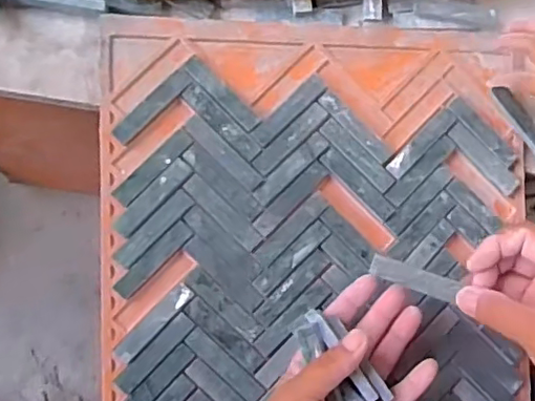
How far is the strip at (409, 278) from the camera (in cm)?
36.8
